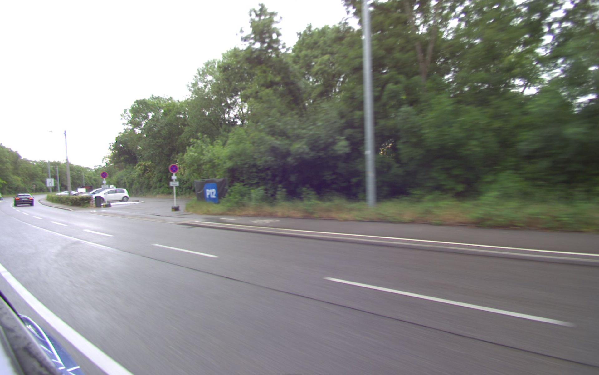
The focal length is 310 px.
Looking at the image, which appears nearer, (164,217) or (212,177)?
(164,217)

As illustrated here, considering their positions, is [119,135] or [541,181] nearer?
[541,181]

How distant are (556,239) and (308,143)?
369 inches

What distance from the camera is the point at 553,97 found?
9.03m

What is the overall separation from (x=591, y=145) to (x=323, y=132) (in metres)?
8.81

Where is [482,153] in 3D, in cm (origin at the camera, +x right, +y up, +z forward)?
(634, 107, 1052)

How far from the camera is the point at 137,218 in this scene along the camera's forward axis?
19.0 m

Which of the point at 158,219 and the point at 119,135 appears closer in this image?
the point at 158,219

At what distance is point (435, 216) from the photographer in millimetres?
10071

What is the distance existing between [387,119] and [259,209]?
7128 millimetres

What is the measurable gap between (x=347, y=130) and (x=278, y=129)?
3405 mm

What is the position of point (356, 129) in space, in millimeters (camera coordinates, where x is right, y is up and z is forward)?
(3004, 2719, 15260)

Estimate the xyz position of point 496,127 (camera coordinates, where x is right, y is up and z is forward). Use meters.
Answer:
(7.02, 1.98, 10.84)

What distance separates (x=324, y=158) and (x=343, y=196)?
7.29 feet

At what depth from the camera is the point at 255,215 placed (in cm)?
1532

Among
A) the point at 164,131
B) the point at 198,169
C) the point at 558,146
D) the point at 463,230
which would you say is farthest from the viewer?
the point at 164,131

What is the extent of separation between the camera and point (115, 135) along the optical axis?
212 ft

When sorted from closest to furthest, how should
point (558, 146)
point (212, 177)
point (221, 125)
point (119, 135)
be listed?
point (558, 146) < point (212, 177) < point (221, 125) < point (119, 135)

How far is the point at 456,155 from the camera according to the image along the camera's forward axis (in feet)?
37.4

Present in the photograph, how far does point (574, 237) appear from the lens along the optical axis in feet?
24.2

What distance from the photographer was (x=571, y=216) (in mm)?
7886

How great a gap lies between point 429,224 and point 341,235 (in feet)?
9.93

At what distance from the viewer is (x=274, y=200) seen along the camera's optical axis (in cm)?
1708
